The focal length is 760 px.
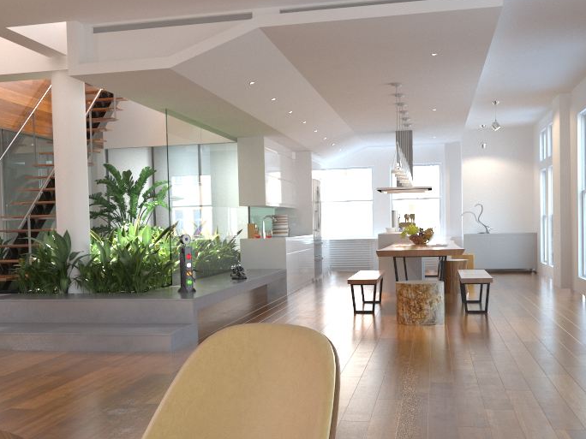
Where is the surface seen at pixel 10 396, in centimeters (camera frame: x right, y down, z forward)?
(-170, 107, 447)

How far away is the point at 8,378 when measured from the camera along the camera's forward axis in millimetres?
5020

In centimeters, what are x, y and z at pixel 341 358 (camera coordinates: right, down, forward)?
(35, 102, 554)

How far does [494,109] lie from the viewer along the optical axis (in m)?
12.2

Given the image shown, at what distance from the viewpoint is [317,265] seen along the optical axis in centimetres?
1358

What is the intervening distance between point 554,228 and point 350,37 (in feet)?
20.2

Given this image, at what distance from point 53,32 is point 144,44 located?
1.42 m

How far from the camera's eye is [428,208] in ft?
51.2

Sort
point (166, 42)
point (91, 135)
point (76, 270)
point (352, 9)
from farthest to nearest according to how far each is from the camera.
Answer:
point (91, 135) → point (76, 270) → point (166, 42) → point (352, 9)

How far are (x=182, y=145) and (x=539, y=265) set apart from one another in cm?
802

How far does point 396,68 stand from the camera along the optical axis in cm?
771

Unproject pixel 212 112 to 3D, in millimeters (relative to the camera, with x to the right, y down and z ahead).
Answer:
(-904, -1188, 8503)

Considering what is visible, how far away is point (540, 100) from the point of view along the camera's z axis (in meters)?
11.4

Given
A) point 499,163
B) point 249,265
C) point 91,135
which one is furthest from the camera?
point 499,163

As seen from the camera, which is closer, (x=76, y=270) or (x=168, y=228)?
(x=76, y=270)

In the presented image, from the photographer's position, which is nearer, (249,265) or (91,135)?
(91,135)

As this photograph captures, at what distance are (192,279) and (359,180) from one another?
901 cm

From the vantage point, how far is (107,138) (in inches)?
470

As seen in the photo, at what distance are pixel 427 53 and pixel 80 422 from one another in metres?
4.75

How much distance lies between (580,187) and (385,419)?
729cm

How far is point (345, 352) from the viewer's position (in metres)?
5.80

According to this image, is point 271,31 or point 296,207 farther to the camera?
point 296,207

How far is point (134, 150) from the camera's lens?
39.2 ft
